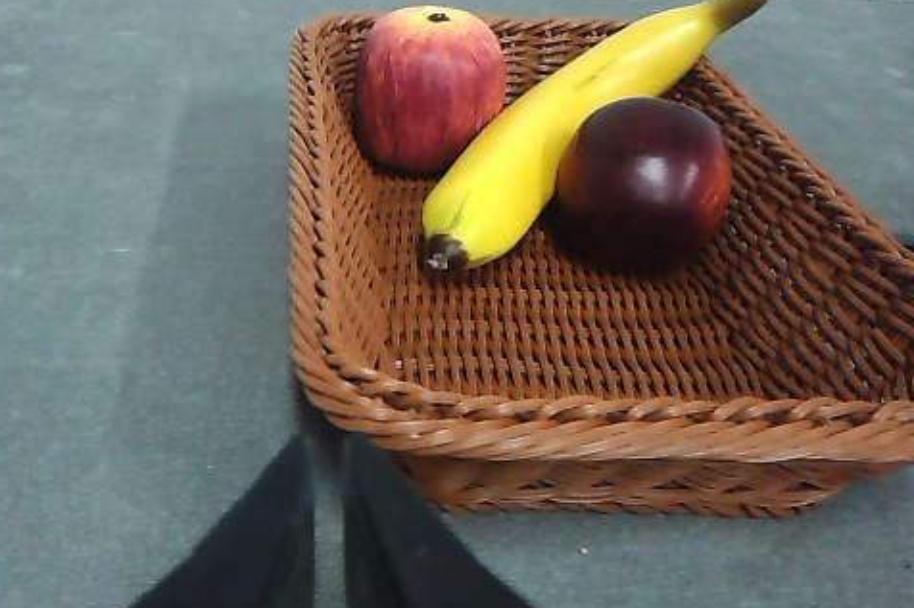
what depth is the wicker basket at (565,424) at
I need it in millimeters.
207 mm
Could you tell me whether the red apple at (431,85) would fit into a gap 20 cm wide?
yes
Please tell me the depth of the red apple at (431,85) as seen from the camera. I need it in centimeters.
37.0 cm
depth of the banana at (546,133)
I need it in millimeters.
357 mm
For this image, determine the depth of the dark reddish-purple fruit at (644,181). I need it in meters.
0.318 m
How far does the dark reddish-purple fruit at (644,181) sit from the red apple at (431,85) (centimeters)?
9.9 cm
